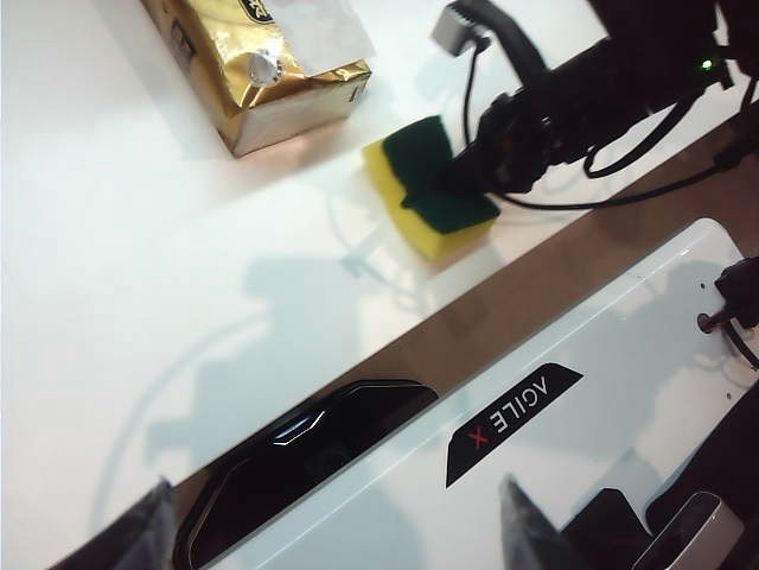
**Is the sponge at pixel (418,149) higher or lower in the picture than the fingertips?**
higher

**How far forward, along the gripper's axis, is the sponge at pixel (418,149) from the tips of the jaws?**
345 millimeters

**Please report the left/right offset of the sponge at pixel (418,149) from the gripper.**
right 27 millimeters

